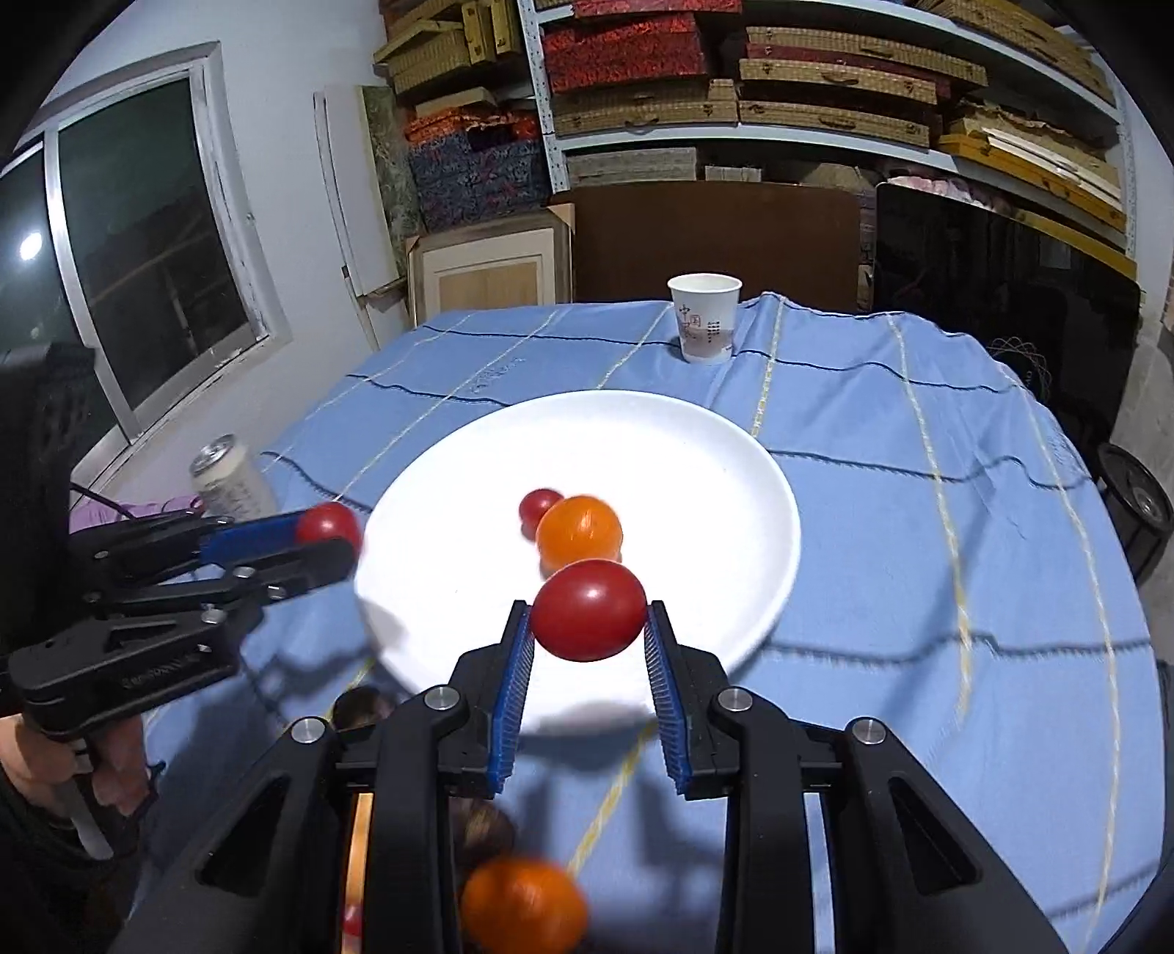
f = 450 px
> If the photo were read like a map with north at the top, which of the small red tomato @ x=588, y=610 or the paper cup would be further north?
the paper cup
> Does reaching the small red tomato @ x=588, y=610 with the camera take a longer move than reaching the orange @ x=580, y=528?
no
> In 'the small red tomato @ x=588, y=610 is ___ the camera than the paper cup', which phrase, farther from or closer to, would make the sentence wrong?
farther from
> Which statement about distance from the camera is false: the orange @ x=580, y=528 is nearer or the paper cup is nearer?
the paper cup is nearer
